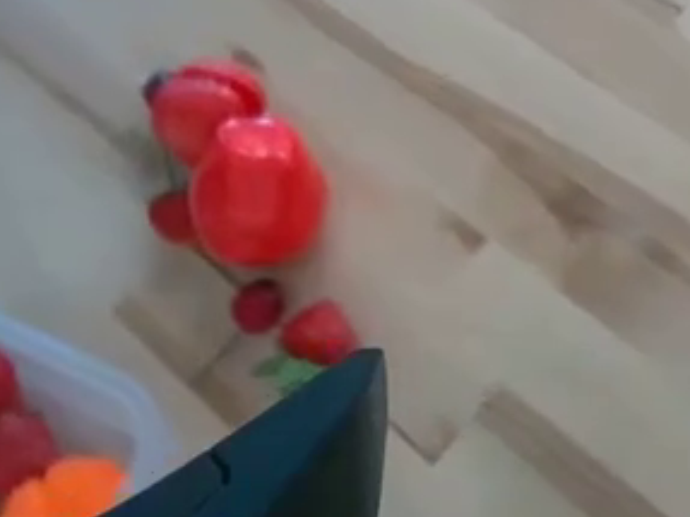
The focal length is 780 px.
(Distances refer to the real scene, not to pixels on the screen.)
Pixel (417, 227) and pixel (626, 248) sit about 9.2 cm from each other.
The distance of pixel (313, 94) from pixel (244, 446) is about 31.9 cm.
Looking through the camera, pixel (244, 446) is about 7.9 cm away.
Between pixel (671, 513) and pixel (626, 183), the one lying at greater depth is pixel (626, 183).
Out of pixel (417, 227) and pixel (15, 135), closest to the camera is pixel (417, 227).
